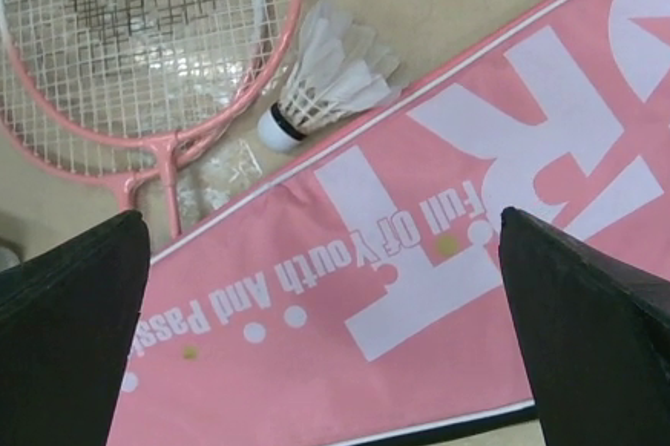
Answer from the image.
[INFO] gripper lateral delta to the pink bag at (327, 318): right 1 millimeter
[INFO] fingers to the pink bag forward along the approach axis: 51 millimeters
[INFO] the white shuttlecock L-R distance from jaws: right 8 millimeters
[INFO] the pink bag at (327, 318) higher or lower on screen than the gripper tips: lower
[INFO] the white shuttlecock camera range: 296 millimeters
